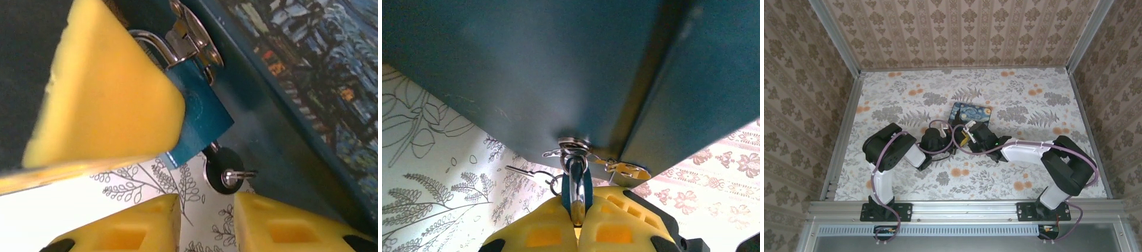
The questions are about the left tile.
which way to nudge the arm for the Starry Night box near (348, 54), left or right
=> right
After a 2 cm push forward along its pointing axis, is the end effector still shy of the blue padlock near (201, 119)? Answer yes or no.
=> No.
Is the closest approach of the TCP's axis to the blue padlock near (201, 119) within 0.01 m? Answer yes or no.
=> No.
